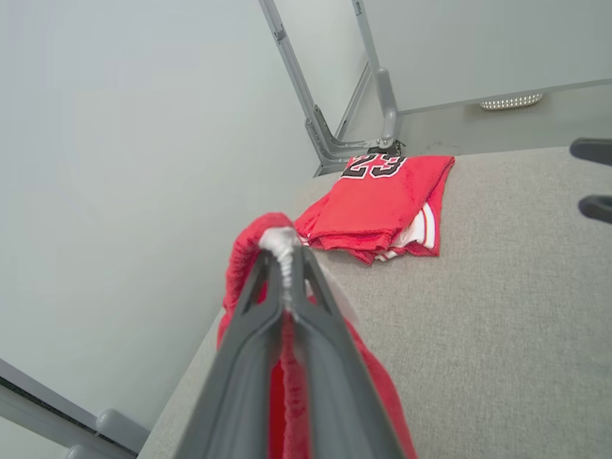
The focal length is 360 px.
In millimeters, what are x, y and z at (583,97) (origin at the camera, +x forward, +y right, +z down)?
(1099, 835, -397)

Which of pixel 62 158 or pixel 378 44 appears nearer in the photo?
pixel 62 158

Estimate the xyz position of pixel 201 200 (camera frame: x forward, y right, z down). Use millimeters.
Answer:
(812, -234, -65)

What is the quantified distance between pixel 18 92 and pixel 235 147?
46.4 cm

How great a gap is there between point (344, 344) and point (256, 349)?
0.017m

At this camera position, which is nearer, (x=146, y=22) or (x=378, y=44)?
(x=146, y=22)

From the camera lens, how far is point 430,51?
3.561 feet

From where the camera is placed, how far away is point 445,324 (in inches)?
13.61

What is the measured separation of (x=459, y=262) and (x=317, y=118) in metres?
0.959

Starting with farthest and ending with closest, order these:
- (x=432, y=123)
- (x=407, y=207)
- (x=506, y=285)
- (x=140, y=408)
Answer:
(x=432, y=123), (x=140, y=408), (x=407, y=207), (x=506, y=285)

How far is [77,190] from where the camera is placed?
58.4 centimetres

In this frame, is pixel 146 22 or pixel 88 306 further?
pixel 146 22

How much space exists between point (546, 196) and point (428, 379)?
0.259 m

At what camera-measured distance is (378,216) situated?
17.63 inches

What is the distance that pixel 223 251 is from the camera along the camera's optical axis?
0.871 meters

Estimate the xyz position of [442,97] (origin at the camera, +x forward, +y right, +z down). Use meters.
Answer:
(1.176, 0.436, -0.421)

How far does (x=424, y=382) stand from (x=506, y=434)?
0.227 feet

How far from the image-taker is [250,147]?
950 mm

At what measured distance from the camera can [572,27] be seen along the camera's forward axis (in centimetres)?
91.2

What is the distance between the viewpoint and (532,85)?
104.9 centimetres

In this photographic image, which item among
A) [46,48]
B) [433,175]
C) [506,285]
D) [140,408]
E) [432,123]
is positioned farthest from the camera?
[432,123]

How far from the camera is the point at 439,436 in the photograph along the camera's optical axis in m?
0.280

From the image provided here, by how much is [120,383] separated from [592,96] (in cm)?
144.0
